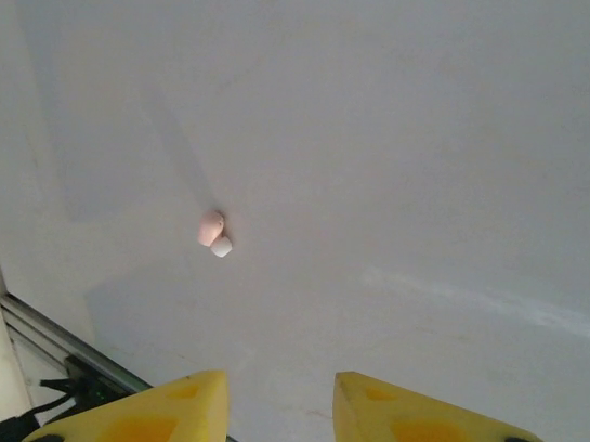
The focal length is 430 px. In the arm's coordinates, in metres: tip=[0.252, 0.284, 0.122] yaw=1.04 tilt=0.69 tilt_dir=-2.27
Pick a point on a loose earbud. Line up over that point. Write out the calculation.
Loose earbud: pixel (214, 231)
Going straight down, the gripper lands at: (446, 251)
Error right in the image ≈ -0.125 m
Error up in the image ≈ -0.016 m (measured in the arm's xy plane; from this camera angle, the point appears above the landing spot)
Image right, in the arm's axes = (cos(yaw), sin(yaw)) = (cos(1.04), sin(1.04)) = (0.506, 0.862)
Image up, in the arm's axes = (-sin(yaw), cos(yaw)) = (-0.862, 0.506)
Move = error right × image right + error up × image up = -0.125 × (0.506, 0.862) + (-0.016) × (-0.862, 0.506) = (-0.049, -0.116) m
New position = tip + move = (0.252, 0.284) + (-0.049, -0.116) = (0.203, 0.168) m
Distance to move = √((-0.049)² + (-0.116)²) = 0.126 m
Lined up already (within 0.02 m)? 0.126 ≥ 0.02, so no
